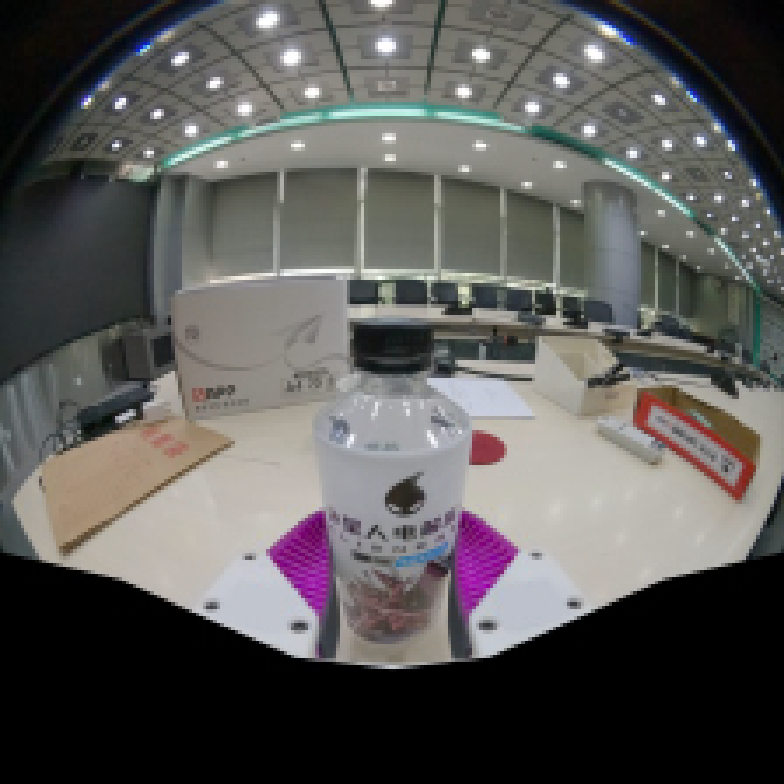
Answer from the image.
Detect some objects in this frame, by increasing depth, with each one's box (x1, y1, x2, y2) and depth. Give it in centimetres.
white remote control: [598, 416, 665, 466]; 35.3 cm
red round pad: [469, 430, 508, 466]; 41.0 cm
white cardboard box: [172, 280, 350, 420]; 46.8 cm
black desk microphone: [588, 360, 630, 388]; 47.6 cm
white cardboard box: [536, 336, 637, 416]; 52.6 cm
white paper sheet: [427, 378, 536, 420]; 58.7 cm
black office chair: [584, 301, 612, 326]; 304.3 cm
black office chair: [350, 280, 382, 304]; 463.9 cm
black office chair: [392, 280, 427, 304]; 472.6 cm
black office chair: [472, 284, 504, 308]; 496.6 cm
black office chair: [430, 280, 458, 304]; 497.9 cm
black office chair: [508, 290, 532, 315]; 528.3 cm
black office chair: [536, 290, 556, 315]; 540.5 cm
black office chair: [564, 298, 584, 318]; 571.0 cm

